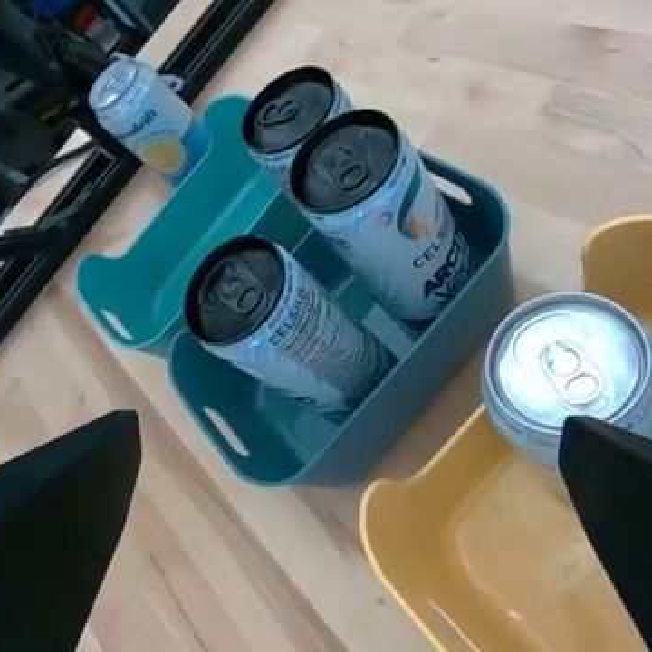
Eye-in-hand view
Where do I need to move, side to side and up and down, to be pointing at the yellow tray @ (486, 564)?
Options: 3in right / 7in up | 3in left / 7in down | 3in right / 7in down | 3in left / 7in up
3in right / 7in down
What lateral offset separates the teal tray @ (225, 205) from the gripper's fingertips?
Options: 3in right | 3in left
3in left
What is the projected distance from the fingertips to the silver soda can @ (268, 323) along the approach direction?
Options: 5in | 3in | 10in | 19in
5in
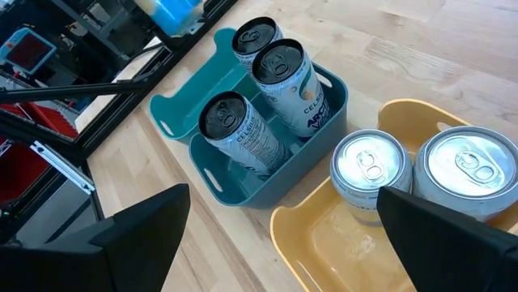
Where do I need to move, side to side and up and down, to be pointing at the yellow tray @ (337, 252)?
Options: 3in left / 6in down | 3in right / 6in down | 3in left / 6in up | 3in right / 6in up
3in right / 6in down
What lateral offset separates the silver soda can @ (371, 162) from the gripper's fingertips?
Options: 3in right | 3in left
3in right
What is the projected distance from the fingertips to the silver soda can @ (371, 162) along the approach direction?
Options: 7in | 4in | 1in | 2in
4in
